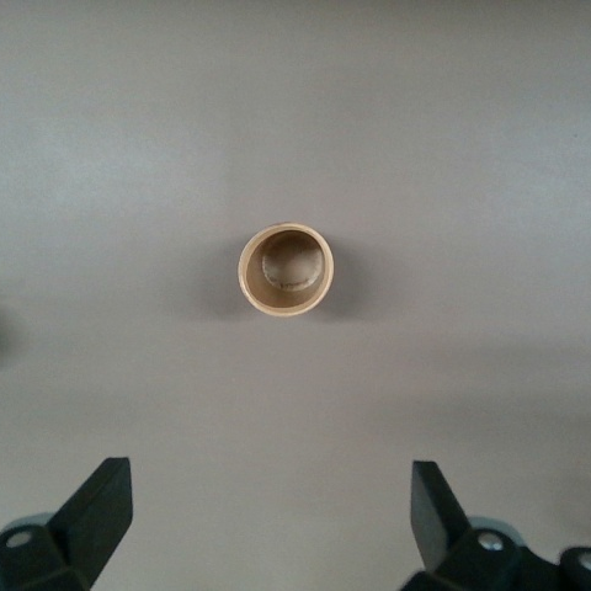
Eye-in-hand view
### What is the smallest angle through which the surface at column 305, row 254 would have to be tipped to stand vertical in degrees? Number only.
86

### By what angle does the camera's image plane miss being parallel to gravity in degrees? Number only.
82

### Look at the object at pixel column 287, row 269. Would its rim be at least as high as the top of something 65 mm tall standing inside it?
Yep.

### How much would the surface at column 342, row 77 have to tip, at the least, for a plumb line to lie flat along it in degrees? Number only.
90

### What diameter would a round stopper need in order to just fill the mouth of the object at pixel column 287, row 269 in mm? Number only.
72

